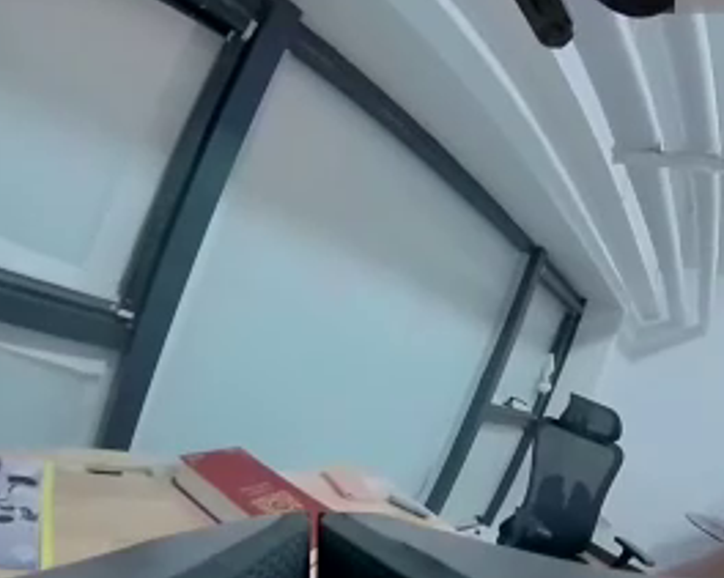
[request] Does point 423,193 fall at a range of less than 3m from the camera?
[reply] yes
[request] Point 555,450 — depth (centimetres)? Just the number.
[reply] 187.1
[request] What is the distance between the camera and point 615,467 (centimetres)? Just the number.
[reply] 186.7
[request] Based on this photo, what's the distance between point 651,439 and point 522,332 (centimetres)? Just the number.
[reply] 186.1
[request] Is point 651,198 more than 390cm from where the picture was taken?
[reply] no
